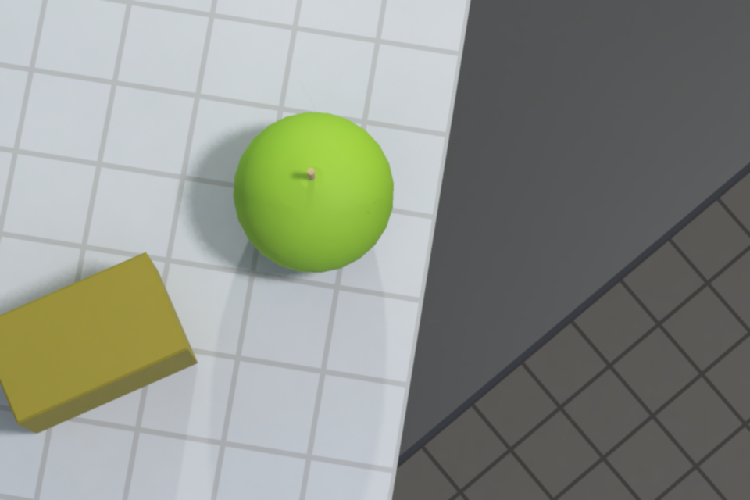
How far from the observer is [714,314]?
1645 mm

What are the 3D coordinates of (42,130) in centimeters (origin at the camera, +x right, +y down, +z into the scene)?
(-13.0, -4.7, 79.1)

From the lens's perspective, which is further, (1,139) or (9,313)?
(1,139)

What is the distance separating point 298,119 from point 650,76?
0.147 meters

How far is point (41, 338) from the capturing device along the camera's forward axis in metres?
0.732

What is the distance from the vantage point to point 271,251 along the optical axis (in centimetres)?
74.6

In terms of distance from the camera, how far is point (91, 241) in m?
0.784

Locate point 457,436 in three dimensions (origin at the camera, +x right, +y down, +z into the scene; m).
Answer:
(0.066, 0.150, 1.628)

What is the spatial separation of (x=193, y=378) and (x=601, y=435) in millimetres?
895

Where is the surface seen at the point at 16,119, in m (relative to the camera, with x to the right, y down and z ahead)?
(-0.141, -0.051, 0.792)

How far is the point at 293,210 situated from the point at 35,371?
4.32 inches

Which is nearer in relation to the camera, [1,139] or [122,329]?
[122,329]

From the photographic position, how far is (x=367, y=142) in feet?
2.448

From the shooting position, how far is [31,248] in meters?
0.783

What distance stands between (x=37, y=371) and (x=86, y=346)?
2.0 centimetres

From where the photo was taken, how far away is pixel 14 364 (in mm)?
730

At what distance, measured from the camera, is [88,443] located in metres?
0.771

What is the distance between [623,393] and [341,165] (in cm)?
93.6

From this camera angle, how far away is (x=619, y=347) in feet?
5.381

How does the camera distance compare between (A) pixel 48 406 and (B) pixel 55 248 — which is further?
(B) pixel 55 248

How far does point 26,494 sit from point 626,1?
303 mm
